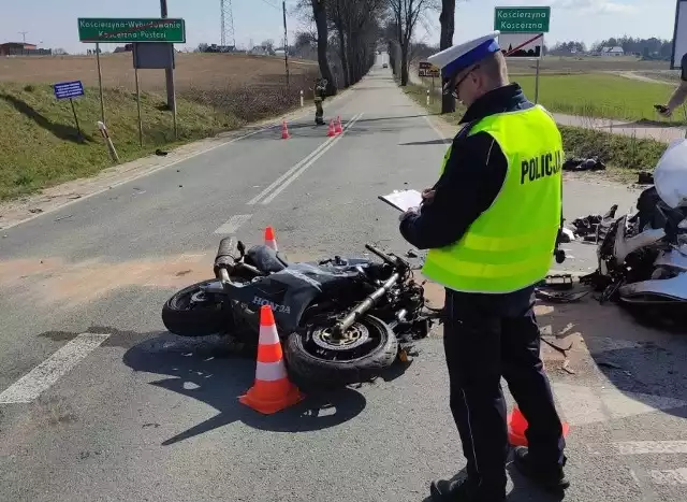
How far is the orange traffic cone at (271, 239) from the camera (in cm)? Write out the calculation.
Edge pixels: (269, 225), (274, 250)
Physical span ≈ 23.6 cm
Apparent span = √((274 − 269)² + (250 − 225)²) = 25 px
Focal length ≈ 670 px
Depth = focal length × physical span / apparent span = 670 × 23.6 / 25 = 632.5 cm
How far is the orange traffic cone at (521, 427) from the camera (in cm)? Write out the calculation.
Edge pixels: (507, 416), (567, 434)
Physical span ≈ 33.0 cm
Apparent span = √((567 − 507)² + (434 − 416)²) = 63 px
Depth = focal length × physical span / apparent span = 670 × 33.0 / 63 = 351.0 cm
